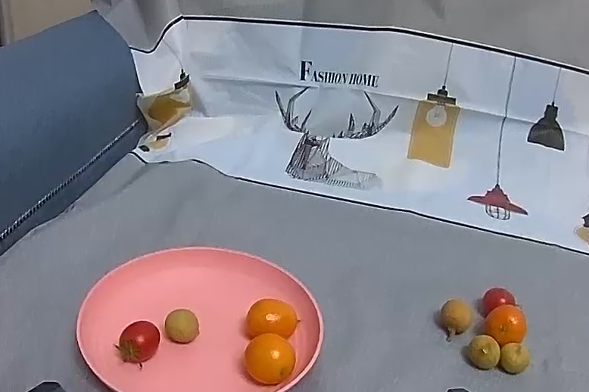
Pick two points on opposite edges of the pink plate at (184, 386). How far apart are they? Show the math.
True size: about 19.6 cm
Edge pixels: (76, 333), (324, 333)
Size in pixels = 324 - 76 = 248 px
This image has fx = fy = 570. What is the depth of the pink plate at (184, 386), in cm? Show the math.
Depth = focal length * true size / size in pixels = 570 * 19.6 / 248 = 45.0 cm
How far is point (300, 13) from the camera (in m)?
0.734
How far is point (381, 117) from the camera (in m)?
0.748
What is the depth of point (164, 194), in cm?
64.6
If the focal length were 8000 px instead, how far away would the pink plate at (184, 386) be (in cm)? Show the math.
Depth = focal length * true size / size in pixels = 8000 * 19.6 / 248 = 632.3 cm
